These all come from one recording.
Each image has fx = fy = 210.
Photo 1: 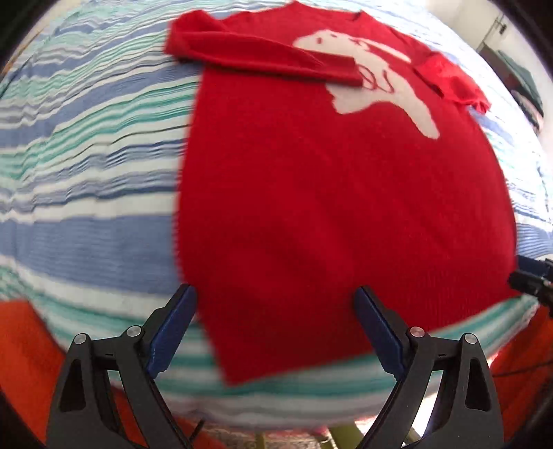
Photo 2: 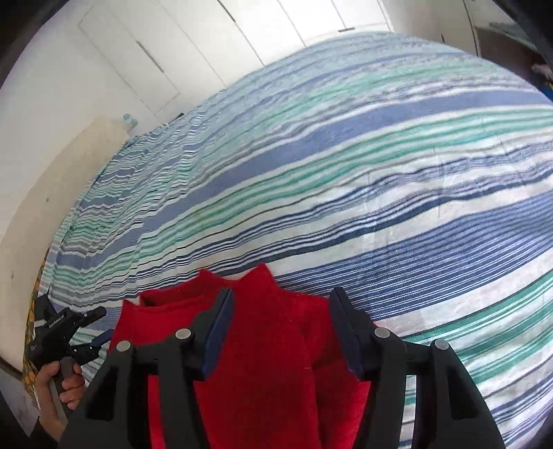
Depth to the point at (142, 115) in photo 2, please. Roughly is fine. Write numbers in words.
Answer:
one hundred thirty centimetres
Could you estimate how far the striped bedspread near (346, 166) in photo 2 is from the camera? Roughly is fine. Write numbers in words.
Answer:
twenty centimetres
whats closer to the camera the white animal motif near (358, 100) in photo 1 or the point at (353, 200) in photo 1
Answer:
the point at (353, 200) in photo 1
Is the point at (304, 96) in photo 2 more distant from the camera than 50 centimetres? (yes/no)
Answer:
no
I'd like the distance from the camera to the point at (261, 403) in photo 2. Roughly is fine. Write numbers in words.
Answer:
eleven centimetres
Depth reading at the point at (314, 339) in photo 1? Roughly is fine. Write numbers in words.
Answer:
twelve centimetres
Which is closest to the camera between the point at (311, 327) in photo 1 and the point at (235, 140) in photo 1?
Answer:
the point at (311, 327) in photo 1
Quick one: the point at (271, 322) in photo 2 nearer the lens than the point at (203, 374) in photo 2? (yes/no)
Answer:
no
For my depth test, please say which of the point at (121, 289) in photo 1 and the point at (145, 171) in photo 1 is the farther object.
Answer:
the point at (145, 171) in photo 1
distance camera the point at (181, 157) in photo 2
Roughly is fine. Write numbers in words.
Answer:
fifty-one centimetres
